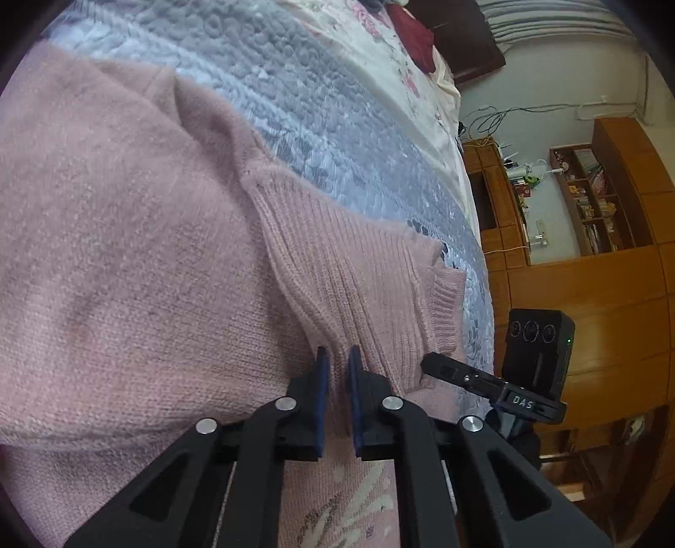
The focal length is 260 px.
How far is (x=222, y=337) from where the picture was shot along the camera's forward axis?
0.100m

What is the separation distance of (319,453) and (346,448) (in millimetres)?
104

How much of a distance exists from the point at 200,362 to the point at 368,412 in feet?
0.218

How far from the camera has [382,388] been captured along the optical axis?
3.71 inches

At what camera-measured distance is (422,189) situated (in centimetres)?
38.2

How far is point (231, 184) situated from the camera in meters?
0.117

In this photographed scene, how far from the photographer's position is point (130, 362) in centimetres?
6.6

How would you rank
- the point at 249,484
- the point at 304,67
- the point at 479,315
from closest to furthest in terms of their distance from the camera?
the point at 249,484 < the point at 304,67 < the point at 479,315

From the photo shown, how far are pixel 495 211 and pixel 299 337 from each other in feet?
6.598

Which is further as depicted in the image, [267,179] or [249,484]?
[267,179]

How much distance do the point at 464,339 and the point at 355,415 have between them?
0.399 metres

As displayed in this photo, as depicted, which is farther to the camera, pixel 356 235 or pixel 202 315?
pixel 356 235

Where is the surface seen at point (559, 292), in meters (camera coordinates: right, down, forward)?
(1.470, 0.038, 1.250)

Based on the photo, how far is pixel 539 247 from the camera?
1778mm

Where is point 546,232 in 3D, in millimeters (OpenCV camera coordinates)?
(1919, -496, 1768)

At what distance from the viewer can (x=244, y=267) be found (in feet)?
0.378

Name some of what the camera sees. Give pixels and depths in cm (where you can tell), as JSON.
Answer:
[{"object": "ribbed sleeve", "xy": [359, 274], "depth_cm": 16.7}, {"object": "dark red pillow", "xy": [415, 37]}, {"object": "pink knit sweater", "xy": [127, 252], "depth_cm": 7.0}, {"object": "floral sheet", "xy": [400, 72], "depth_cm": 47.3}]

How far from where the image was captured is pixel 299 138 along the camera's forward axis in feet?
0.640
